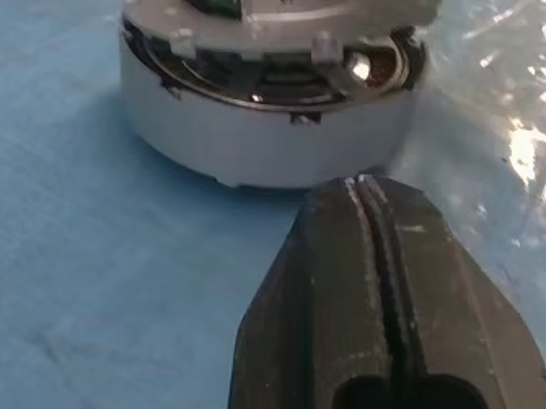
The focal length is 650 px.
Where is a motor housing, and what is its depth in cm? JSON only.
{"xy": [261, 114], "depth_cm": 15.7}
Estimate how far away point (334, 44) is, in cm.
16.0
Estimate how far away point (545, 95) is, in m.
0.242
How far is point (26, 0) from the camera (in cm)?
25.3
